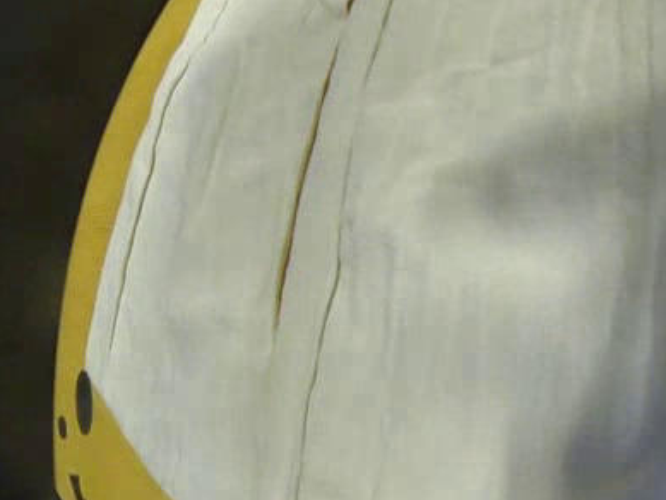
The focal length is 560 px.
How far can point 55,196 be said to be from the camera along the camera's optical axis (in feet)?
1.563

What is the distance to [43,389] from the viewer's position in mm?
471

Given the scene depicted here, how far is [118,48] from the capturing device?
0.497m

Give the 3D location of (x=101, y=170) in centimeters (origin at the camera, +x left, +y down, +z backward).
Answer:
(19.7, -8.8, -43.8)

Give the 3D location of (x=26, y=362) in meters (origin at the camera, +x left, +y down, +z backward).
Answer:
(0.296, 0.092, -0.456)

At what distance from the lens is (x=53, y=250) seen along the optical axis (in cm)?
48.1

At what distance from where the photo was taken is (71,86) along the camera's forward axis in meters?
0.468

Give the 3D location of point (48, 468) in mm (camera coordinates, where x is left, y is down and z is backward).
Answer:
(301, 216, -463)

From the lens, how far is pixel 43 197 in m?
0.466

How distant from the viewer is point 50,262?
0.479 metres

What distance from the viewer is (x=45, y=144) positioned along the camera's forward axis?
1.505 feet

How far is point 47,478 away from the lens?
1.500 feet
